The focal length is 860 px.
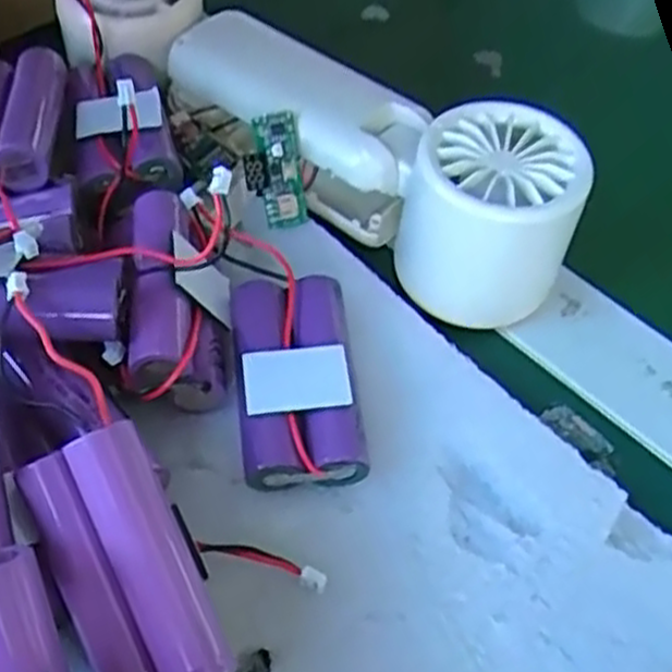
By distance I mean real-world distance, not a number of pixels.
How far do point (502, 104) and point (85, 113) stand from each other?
0.469 ft

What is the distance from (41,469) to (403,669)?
0.105m

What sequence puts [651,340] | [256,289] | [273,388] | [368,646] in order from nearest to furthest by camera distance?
1. [368,646]
2. [273,388]
3. [256,289]
4. [651,340]

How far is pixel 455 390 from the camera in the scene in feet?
0.894

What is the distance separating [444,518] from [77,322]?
11.7cm

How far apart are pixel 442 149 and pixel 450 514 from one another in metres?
0.113

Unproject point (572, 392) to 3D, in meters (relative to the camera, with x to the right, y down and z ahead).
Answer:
(0.078, 0.019, 0.286)

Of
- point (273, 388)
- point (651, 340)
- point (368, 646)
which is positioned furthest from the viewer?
point (651, 340)

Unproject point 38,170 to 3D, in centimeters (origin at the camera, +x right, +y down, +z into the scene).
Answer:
(-9.5, -5.3, 27.3)

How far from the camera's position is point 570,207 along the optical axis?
0.868 ft

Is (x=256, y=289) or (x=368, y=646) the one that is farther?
(x=256, y=289)

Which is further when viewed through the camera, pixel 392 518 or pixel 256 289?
pixel 256 289

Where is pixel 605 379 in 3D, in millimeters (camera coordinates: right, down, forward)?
(90, 15, 290)

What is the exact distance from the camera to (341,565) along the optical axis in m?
0.237

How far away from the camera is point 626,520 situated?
0.812 feet

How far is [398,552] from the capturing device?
238mm

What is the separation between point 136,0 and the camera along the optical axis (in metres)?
0.324

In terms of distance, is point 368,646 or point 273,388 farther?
point 273,388

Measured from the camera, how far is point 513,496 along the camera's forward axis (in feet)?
0.827

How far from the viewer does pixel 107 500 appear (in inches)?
7.95

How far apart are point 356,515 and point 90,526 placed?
78 millimetres

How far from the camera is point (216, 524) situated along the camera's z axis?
0.240m

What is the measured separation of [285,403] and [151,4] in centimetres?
17.6
